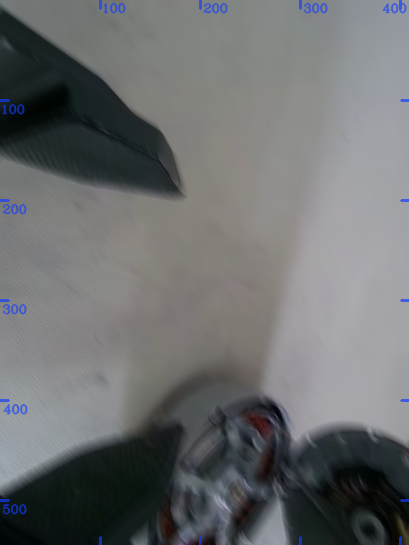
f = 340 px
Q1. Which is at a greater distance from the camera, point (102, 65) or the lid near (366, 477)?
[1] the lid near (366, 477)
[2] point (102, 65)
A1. 1

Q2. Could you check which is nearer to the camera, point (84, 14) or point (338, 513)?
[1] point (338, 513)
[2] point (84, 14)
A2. 2

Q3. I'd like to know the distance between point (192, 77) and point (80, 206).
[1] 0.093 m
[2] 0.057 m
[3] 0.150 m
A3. 2

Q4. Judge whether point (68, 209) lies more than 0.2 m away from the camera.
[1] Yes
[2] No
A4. 2

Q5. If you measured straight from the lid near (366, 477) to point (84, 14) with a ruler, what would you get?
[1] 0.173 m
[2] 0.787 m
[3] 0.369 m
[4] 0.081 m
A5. 1

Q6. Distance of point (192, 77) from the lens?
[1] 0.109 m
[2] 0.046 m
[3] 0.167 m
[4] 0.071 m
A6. 1

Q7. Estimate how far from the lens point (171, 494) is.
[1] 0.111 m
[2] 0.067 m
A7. 1

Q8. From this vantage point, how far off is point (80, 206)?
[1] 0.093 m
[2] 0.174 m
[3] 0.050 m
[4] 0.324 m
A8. 1

